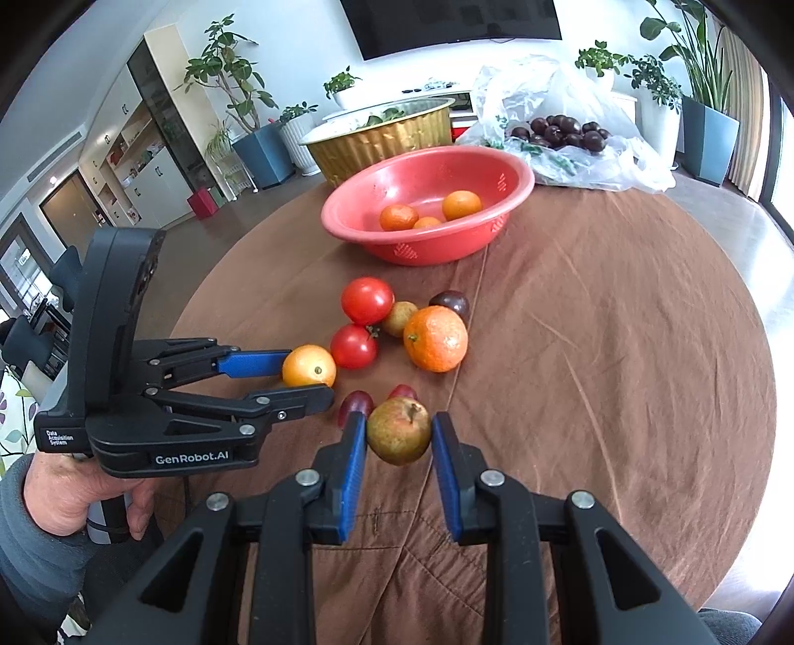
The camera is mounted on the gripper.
Estimate the real-world distance between the small green-brown fruit at column 398, row 430 and the brown tablecloth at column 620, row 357. Tell me briefly. Roughly 15 cm.
closer to camera: the brown tablecloth or the small green-brown fruit? Tell me briefly. The small green-brown fruit.
